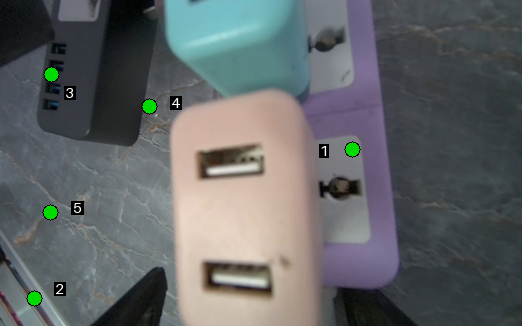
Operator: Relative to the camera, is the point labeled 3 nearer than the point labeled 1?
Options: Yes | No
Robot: No
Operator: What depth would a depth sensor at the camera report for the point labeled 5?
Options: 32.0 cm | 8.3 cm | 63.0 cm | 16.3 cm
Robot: 16.3 cm
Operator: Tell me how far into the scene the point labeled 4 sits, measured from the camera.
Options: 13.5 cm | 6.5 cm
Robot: 13.5 cm
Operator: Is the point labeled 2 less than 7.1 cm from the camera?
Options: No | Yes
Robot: No
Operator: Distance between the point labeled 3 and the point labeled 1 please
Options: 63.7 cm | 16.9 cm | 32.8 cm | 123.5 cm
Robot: 16.9 cm
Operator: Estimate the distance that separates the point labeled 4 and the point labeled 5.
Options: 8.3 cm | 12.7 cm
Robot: 12.7 cm
